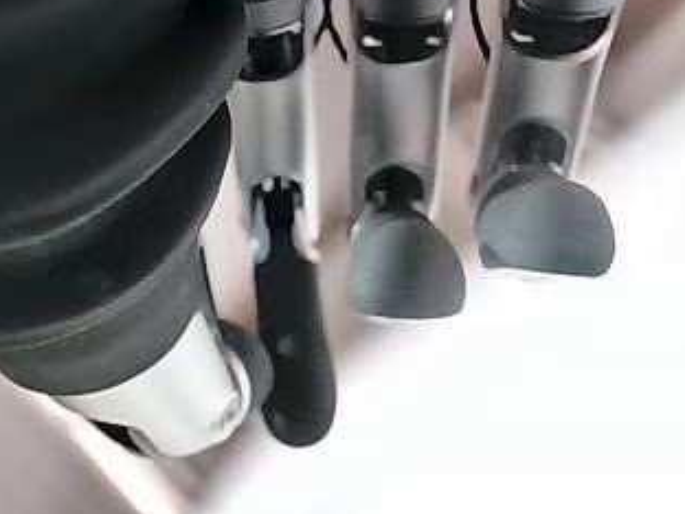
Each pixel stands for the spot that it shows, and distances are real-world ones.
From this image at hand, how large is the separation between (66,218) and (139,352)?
0.030 metres

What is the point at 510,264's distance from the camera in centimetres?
13.8

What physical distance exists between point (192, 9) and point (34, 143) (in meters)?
0.019

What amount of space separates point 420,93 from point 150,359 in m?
0.085

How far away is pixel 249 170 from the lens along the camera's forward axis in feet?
0.485

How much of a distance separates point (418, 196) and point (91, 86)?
0.353ft

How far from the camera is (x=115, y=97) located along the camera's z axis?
0.055 m

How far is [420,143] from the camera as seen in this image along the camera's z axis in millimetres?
151

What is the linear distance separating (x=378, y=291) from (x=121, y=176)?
90mm

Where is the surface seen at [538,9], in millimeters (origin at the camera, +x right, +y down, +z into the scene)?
(32, -40, 130)

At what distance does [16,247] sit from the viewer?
5.4cm

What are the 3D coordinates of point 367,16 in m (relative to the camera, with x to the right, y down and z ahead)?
(0.004, -0.042, 0.136)

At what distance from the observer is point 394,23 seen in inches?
5.36

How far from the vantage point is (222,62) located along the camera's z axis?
63mm

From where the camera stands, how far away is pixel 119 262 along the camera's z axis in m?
0.063

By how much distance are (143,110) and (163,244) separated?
13 millimetres

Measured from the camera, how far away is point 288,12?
131mm

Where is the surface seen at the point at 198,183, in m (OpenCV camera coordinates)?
(-0.014, -0.007, 0.069)
